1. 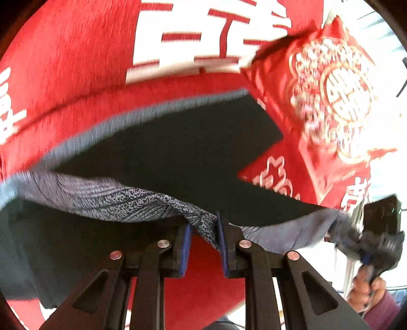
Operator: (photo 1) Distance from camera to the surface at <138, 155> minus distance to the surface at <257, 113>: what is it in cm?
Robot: -11.9 cm
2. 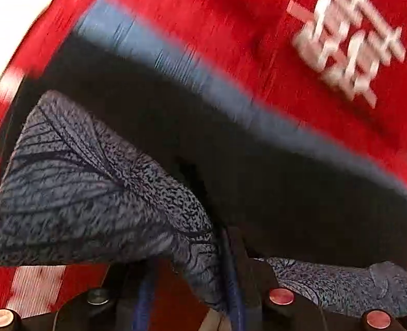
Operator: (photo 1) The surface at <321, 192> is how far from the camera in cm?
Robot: 34.1 cm
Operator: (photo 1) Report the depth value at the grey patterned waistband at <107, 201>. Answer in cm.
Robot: 13.5 cm
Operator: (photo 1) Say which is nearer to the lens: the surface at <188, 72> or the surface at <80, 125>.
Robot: the surface at <80, 125>
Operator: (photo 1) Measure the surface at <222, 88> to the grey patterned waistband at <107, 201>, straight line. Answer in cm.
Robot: 30.8 cm
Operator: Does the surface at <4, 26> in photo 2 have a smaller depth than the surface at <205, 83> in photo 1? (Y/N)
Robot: Y
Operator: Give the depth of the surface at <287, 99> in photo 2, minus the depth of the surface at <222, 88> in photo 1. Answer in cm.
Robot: 9.5 cm
